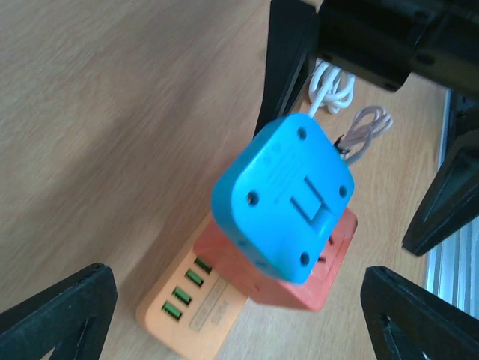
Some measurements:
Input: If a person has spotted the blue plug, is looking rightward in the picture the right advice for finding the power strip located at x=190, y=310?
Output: no
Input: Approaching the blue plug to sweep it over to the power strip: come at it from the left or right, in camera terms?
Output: right
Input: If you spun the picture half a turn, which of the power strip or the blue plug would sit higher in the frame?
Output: the power strip
